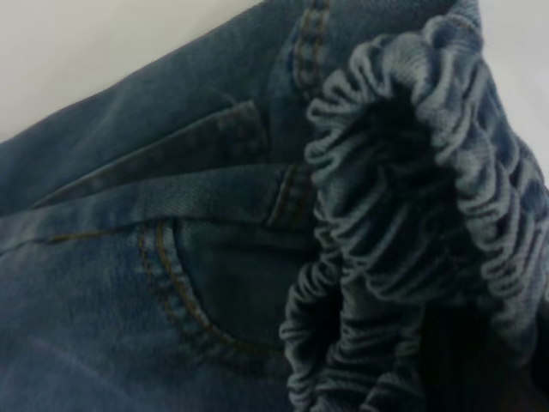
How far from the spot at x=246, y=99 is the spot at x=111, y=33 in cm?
8 cm
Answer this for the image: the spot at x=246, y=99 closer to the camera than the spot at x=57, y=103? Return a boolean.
True
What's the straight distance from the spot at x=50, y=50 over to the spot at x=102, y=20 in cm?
3 cm
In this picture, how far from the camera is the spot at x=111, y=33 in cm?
24 cm
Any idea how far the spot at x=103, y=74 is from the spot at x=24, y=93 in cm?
3 cm
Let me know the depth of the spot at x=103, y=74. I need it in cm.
24 cm
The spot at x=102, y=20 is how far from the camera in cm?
24 cm
